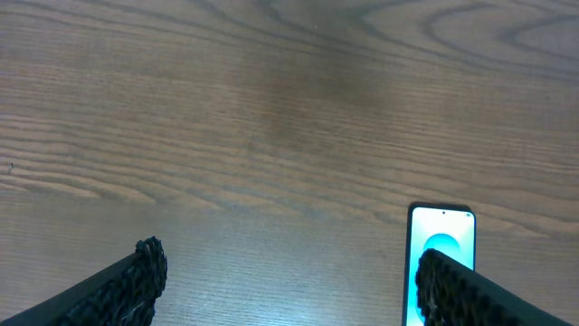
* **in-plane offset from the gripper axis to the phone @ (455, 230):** right by 183 mm, down by 138 mm
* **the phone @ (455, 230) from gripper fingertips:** 297 mm
